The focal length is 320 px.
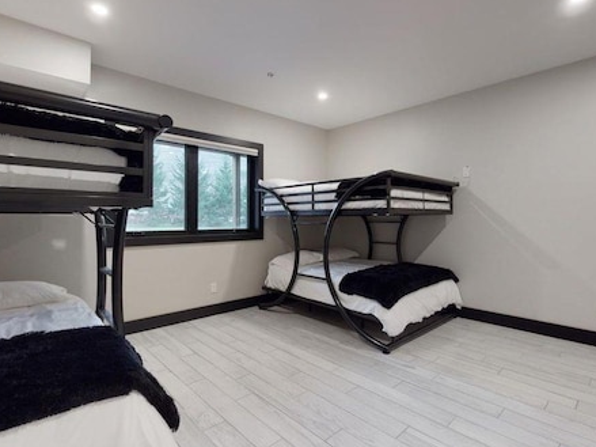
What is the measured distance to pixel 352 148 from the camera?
4409 mm

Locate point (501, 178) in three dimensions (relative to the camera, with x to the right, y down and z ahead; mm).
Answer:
(1958, -433, 3095)

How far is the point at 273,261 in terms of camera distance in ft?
12.1

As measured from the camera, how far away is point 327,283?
296 cm

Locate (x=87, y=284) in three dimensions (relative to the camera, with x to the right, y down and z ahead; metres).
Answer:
(-1.75, 0.51, 2.73)

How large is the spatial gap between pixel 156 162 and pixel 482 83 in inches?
128

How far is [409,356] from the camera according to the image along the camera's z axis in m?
2.46

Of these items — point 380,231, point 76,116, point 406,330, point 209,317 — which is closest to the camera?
point 76,116

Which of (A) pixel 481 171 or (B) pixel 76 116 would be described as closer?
(B) pixel 76 116

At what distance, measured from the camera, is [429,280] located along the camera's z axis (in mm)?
2986

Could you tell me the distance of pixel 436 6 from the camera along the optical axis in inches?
77.5

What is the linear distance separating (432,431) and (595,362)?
164 centimetres

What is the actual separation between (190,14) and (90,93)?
1.24 m

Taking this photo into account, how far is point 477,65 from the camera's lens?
2.74 m

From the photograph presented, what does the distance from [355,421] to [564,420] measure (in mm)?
1073

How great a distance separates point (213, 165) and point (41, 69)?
1.70 m

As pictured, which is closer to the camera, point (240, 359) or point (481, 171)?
point (240, 359)

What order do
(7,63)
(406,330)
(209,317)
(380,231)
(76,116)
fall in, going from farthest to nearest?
(380,231) → (209,317) → (406,330) → (7,63) → (76,116)

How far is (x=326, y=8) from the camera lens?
2.01 meters

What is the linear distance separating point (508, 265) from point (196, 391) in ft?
9.41

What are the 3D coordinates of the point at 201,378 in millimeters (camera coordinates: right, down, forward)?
(-625, 1002, 2141)

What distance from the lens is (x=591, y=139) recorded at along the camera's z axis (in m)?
2.61

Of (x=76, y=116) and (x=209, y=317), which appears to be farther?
(x=209, y=317)
